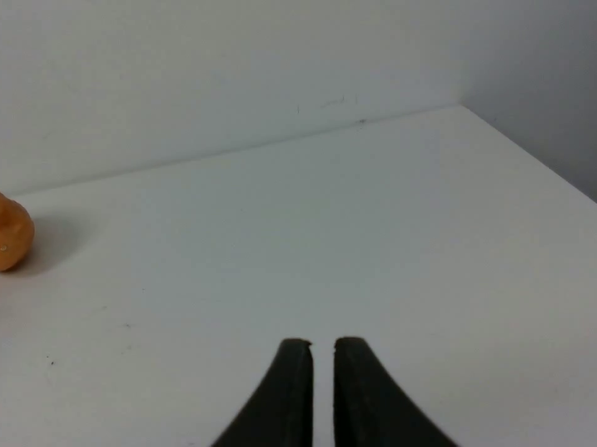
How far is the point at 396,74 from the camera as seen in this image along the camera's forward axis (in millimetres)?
589

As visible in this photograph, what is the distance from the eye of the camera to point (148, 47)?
1.732ft

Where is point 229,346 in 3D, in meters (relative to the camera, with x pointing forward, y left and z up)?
(0.350, 0.043, -0.077)

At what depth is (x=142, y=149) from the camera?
582 mm

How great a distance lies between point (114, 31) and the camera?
51.6 centimetres

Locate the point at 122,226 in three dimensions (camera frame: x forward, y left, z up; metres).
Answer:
(0.493, 0.153, -0.003)

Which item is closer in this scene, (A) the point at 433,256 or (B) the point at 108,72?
(A) the point at 433,256

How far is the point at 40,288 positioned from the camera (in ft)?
1.413

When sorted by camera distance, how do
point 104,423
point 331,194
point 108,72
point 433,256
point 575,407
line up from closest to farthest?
point 575,407 → point 104,423 → point 433,256 → point 331,194 → point 108,72

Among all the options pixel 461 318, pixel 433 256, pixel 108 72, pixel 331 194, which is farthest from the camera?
pixel 108 72

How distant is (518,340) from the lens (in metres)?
0.323

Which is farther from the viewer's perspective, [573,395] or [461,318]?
[461,318]

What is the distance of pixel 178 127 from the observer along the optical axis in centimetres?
57.6

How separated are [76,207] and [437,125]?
367 mm

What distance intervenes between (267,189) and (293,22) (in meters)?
0.164

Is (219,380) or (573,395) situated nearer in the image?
(573,395)

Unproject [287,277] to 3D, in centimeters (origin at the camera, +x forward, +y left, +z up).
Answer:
(40.1, 0.8, -3.9)

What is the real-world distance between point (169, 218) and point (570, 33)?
0.458m

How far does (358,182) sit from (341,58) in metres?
0.144

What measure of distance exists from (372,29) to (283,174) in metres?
0.170

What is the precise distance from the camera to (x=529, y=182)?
46.7cm

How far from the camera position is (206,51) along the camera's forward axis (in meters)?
0.540

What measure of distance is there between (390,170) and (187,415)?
0.971 ft
